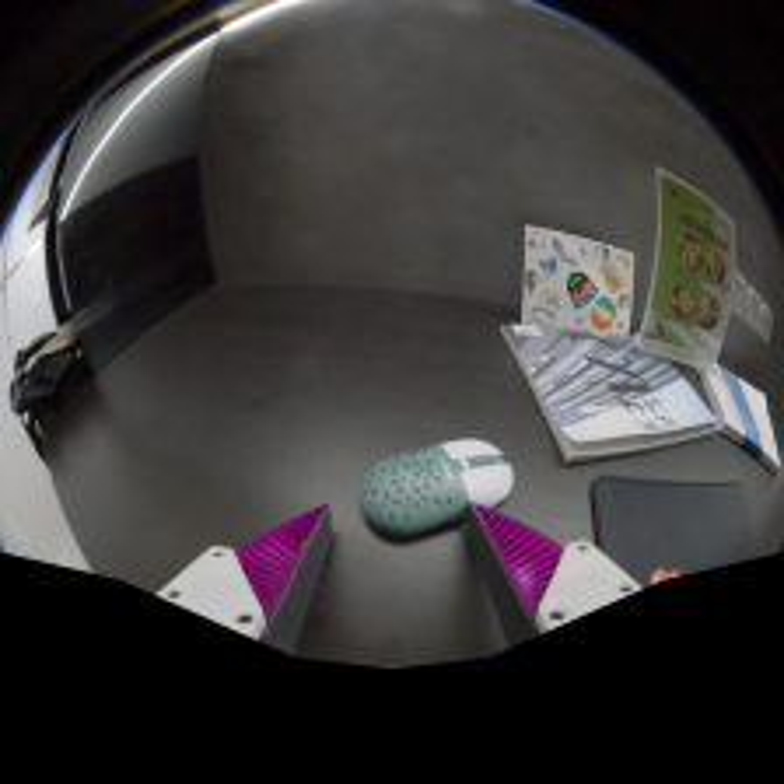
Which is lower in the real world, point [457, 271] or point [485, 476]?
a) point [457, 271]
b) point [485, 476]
b) point [485, 476]

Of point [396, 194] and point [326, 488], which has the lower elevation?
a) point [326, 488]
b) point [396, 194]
a) point [326, 488]

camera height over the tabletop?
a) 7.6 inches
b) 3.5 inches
a) 7.6 inches

